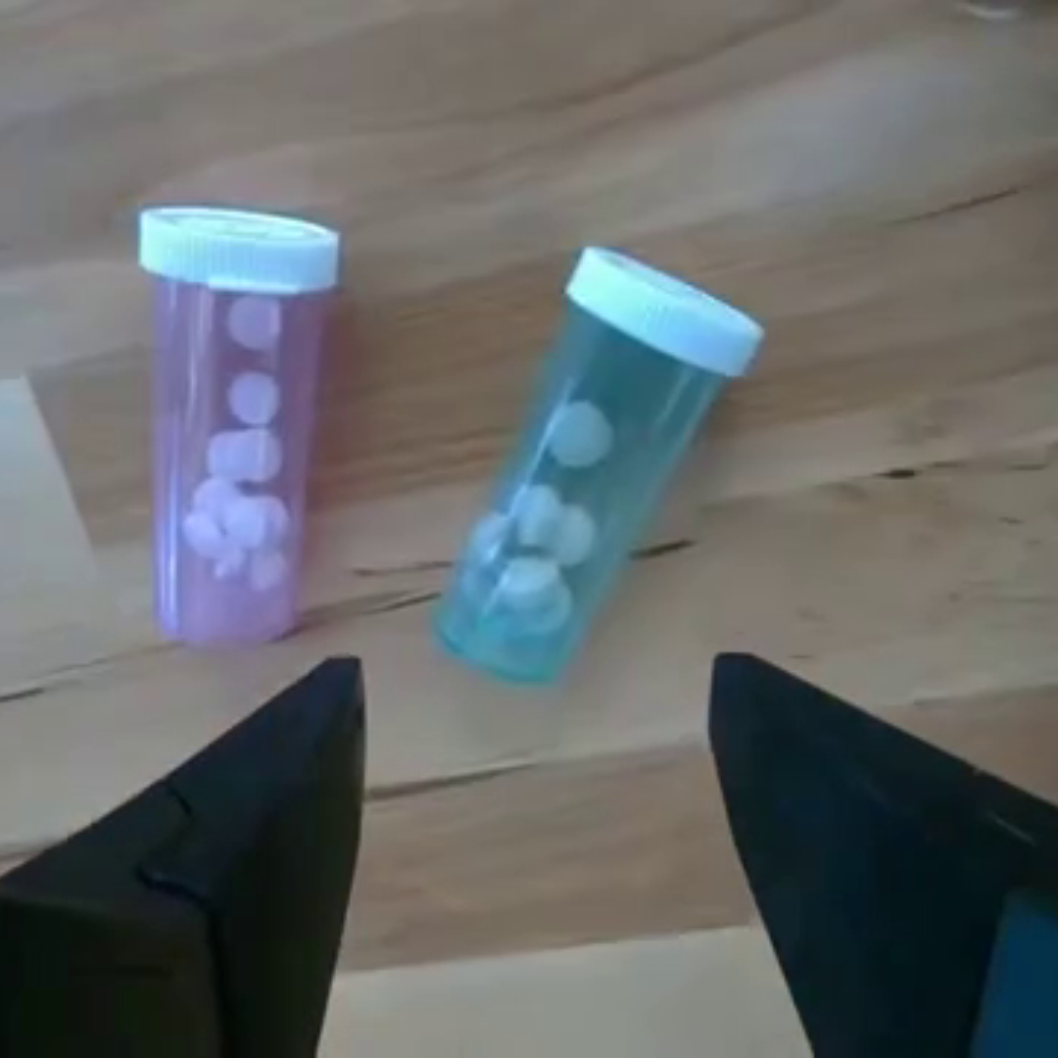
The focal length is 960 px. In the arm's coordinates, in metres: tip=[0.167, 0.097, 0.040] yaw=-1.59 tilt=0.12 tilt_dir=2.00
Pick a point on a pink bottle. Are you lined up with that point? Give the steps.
Pink bottle: pixel (227, 418)
Spot straight below the gripper: (561, 544)
Offset right in the image ~ -0.049 m
Offset up in the image ~ 0.020 m
Image right, in the arm's axes = (cos(yaw), sin(yaw)) = (cos(-1.59), sin(-1.59)) = (-0.019, -1.000)
Image up, in the arm's axes = (-sin(yaw), cos(yaw)) = (1.000, -0.019)
Move = offset right * image right + offset up * image up = -0.049 * (-0.019, -1.000) + 0.020 * (1.000, -0.019) = (0.021, 0.049) m
Target = tip + move = (0.167, 0.097) + (0.021, 0.049) = (0.188, 0.146) m
Distance to move = sqrt(0.021**2 + 0.049**2) = 0.053 m
Lined up (within 0.02 m)? 0.053 >= 0.02, so no
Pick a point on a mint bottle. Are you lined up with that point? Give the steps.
Mint bottle: pixel (589, 459)
Spot straight below the gripper: (561, 544)
Offset right in the image ~ 0.004 m
Offset up in the image ~ 0.013 m
Image right, in the arm's axes = (cos(yaw), sin(yaw)) = (cos(-1.59), sin(-1.59)) = (-0.019, -1.000)
Image up, in the arm's axes = (-sin(yaw), cos(yaw)) = (1.000, -0.019)
Move = offset right * image right + offset up * image up = 0.004 * (-0.019, -1.000) + 0.013 * (1.000, -0.019) = (0.013, -0.004) m
Target = tip + move = (0.167, 0.097) + (0.013, -0.004) = (0.180, 0.093) m
Distance to move = sqrt(0.013**2 + (-0.004)**2) = 0.014 m
Lined up (within 0.02 m)? 0.014 < 0.02, so yes
